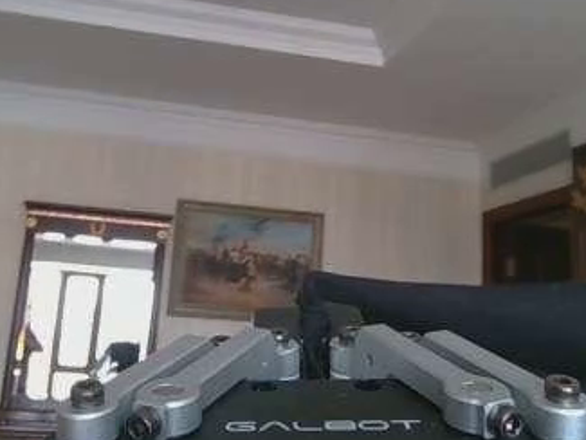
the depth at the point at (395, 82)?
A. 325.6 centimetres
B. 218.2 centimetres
A
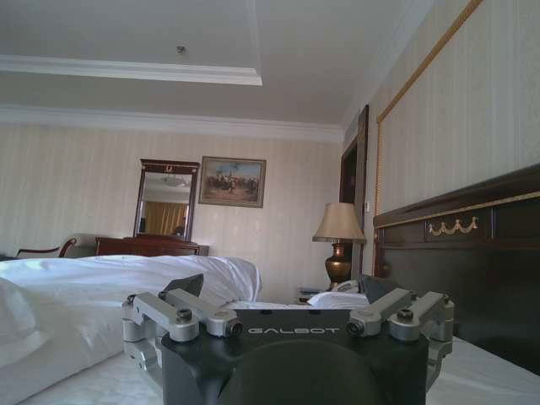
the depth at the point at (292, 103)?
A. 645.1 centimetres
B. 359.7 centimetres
B
